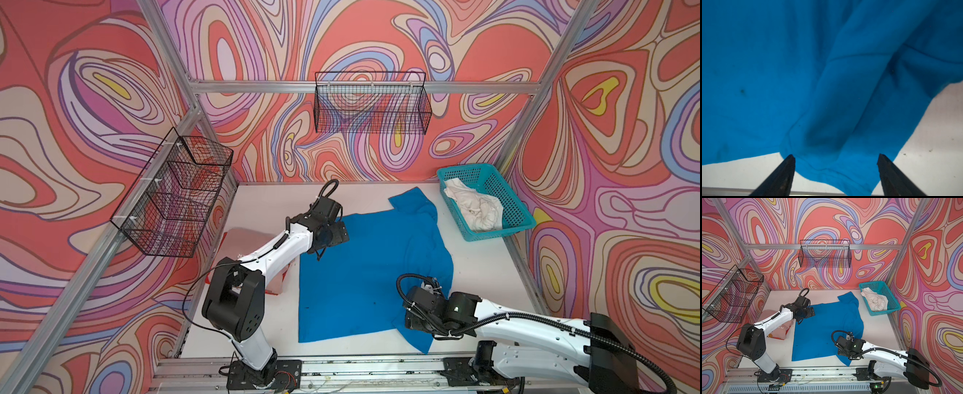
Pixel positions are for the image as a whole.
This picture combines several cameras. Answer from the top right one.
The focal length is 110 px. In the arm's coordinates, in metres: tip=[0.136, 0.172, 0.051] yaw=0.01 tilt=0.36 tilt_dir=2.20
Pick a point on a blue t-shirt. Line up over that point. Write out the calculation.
Blue t-shirt: at (820, 76)
Going straight down, the gripper lands at: (841, 135)
Error right in the image: about -0.022 m
Error up in the image: about 0.066 m
Image right, in the arm's axes = (cos(yaw), sin(yaw)) = (cos(0.01), sin(0.01)) = (1.000, 0.010)
Image up, in the arm's axes = (-sin(yaw), cos(yaw)) = (-0.010, 1.000)
Move = error right * image right + error up * image up = -0.022 * (1.000, 0.010) + 0.066 * (-0.010, 1.000) = (-0.023, 0.066) m
Target = tip + move = (0.136, 0.172) + (-0.023, 0.066) = (0.113, 0.238) m
Length of the move = sqrt((-0.023)^2 + 0.066^2) = 0.070 m
Lined up already (within 0.02 m)? 0.070 >= 0.02, so no
